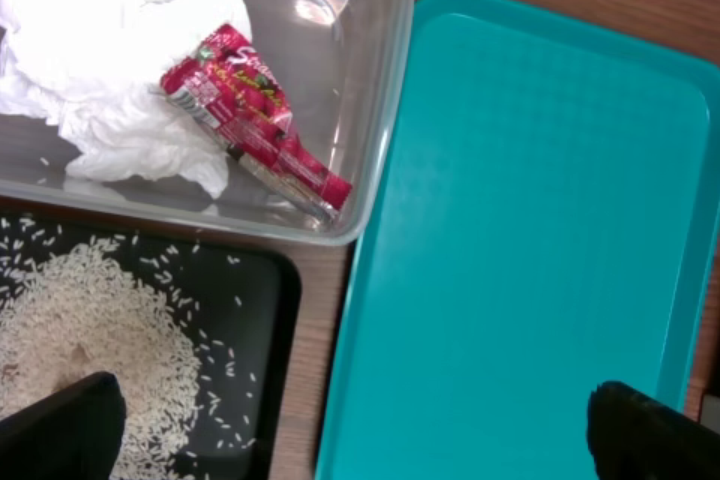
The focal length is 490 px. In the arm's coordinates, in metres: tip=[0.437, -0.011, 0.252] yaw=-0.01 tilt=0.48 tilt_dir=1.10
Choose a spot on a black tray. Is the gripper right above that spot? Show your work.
Black tray: at (222, 272)
Where the gripper would land: (274, 263)
Gap right in the picture ~ -0.035 m
Gap up in the picture ~ -0.006 m
Picture right, in the arm's axes = (cos(yaw), sin(yaw)) = (cos(-0.01), sin(-0.01)) = (1.000, -0.010)
Picture up, in the arm's axes = (-sin(yaw), cos(yaw)) = (0.010, 1.000)
Move = gap right * picture right + gap up * picture up = -0.035 * (1.000, -0.010) + (-0.006) * (0.010, 1.000) = (-0.035, -0.006) m
Goal = tip + move = (0.437, -0.011) + (-0.035, -0.006) = (0.402, -0.017) m
Distance to move = sqrt((-0.035)**2 + (-0.006)**2) = 0.036 m
Lined up (within 0.02 m)? 0.036 >= 0.02, so no
